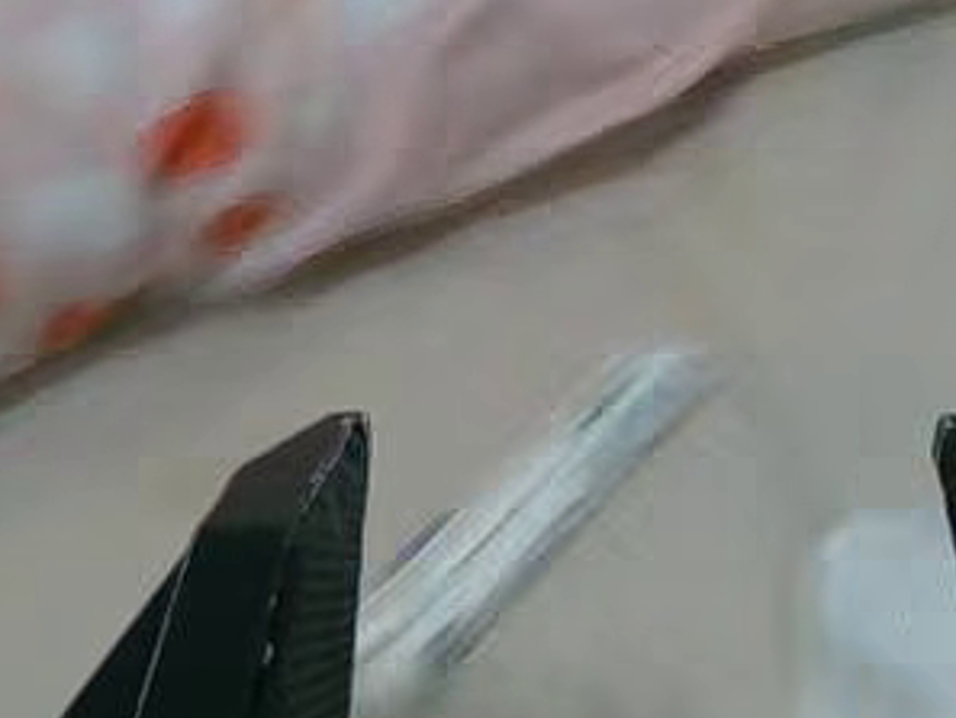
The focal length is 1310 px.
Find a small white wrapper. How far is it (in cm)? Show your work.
Position in the image: (523, 510)
Edges: (485, 490), (556, 556)
Size in pixels = √((556 - 485)² + (556 - 490)²) = 97 px
Physical size ≈ 3.0 cm
Distance = focal length · physical size / size in pixels = 1310 · 3.0 / 97 = 40.5 cm
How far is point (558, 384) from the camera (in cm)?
42.1
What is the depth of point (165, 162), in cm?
34.3
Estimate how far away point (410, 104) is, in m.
0.380
